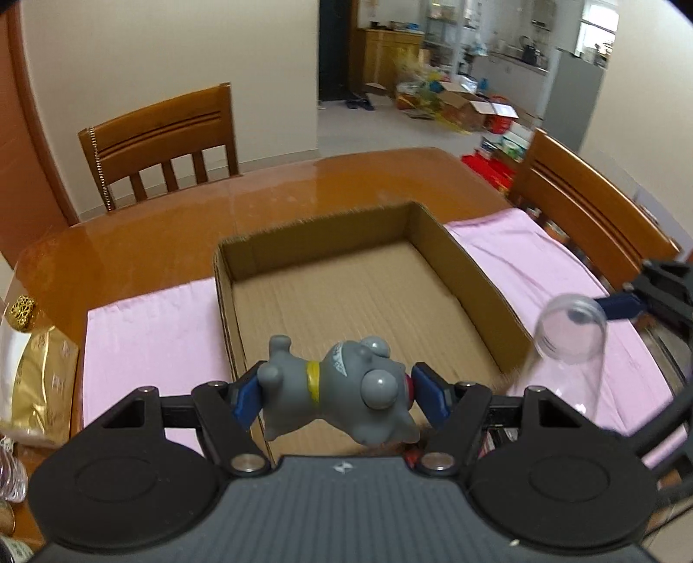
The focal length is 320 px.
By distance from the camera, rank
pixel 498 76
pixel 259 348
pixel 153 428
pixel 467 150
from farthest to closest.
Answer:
1. pixel 498 76
2. pixel 467 150
3. pixel 259 348
4. pixel 153 428

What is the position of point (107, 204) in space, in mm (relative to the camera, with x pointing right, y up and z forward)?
(-567, 208, 604)

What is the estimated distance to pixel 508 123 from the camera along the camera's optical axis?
274.1 cm

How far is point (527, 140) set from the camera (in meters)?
1.549

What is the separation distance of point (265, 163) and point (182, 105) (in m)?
1.518

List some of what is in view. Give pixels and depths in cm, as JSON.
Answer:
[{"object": "grey rubber animal toy", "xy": [341, 385], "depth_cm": 12.0}, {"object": "cardboard box", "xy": [346, 277], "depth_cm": 38.1}, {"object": "desk", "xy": [173, 216], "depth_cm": 47.0}]

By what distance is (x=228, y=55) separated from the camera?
54.78 inches

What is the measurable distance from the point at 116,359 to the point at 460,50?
4397 millimetres

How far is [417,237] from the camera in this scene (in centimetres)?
40.7

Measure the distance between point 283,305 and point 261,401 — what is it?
229 millimetres

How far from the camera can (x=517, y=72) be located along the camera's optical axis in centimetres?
315.6

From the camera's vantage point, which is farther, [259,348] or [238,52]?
[238,52]

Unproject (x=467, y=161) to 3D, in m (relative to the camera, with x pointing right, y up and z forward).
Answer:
(0.703, 0.731, 1.621)

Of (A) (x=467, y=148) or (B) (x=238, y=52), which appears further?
(A) (x=467, y=148)

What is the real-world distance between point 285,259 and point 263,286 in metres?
0.042

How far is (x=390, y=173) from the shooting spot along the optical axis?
57.4 cm

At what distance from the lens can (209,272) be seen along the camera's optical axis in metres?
0.392

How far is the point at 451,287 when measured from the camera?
0.362 m
